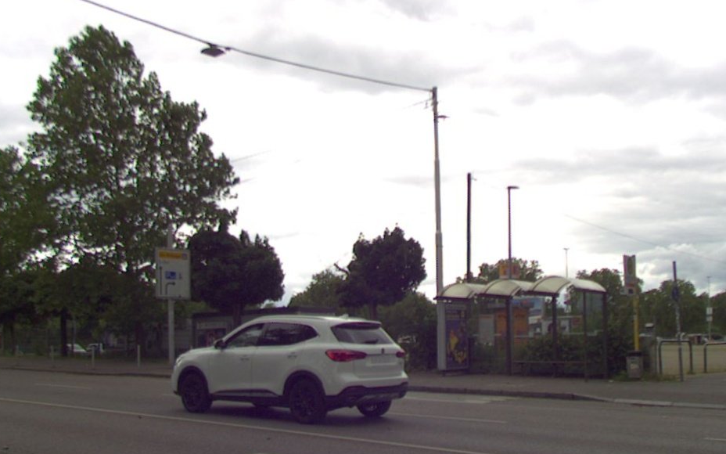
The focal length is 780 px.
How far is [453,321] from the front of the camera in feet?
77.8

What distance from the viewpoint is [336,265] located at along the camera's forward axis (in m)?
27.1

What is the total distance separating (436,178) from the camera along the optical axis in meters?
25.4

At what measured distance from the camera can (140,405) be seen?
15140 mm

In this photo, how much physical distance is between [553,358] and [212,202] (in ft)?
60.3

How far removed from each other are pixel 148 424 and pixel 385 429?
3624mm

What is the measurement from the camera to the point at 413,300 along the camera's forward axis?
998 inches

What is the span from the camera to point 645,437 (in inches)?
399

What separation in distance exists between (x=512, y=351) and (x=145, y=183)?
18.4 metres

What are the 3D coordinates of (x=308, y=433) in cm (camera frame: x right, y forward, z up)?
(-74, 1036, -271)

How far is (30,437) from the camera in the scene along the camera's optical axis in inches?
396

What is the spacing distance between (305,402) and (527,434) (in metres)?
3.33

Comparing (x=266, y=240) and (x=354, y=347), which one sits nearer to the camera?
(x=354, y=347)

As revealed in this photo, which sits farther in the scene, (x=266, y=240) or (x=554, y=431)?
(x=266, y=240)

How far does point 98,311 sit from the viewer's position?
39.0m

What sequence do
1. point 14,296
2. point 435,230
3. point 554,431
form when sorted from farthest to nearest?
1. point 14,296
2. point 435,230
3. point 554,431

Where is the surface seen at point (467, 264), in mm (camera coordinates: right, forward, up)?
(3533, 26466, -1256)

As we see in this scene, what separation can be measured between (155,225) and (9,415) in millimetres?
22001

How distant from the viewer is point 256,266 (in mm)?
30543

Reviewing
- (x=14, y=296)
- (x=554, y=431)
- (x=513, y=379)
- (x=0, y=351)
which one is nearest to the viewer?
(x=554, y=431)

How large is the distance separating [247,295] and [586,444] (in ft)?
73.6

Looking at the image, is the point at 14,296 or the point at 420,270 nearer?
the point at 420,270

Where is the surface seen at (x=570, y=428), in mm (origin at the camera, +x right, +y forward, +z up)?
(3030, 11192, -2856)
